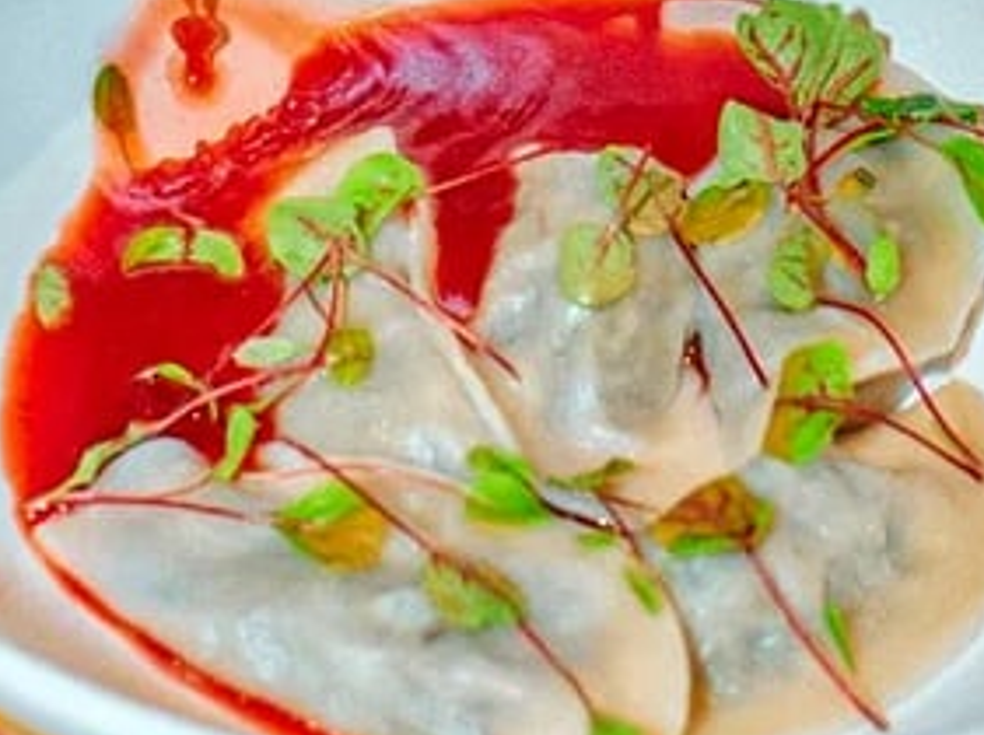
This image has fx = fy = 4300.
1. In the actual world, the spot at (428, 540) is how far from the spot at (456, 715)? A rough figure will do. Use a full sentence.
As the crow flies, the spot at (428, 540) to the spot at (456, 715) is 3cm.
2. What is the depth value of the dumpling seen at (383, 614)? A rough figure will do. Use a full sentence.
The camera sees the dumpling seen at (383, 614) at a depth of 47cm.
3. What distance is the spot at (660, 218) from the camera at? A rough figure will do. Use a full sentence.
From the viewpoint of this photo, the spot at (660, 218) is 52cm away.
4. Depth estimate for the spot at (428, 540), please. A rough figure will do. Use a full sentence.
The distance between the lens and the spot at (428, 540) is 49cm.
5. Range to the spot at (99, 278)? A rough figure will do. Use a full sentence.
The distance between the lens and the spot at (99, 278) is 53cm.
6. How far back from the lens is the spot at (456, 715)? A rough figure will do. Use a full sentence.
The picture puts the spot at (456, 715) at a depth of 46cm.
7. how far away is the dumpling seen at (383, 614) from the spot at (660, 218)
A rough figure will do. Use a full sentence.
Measured point to point, the spot at (660, 218) and the dumpling seen at (383, 614) are 7cm apart.
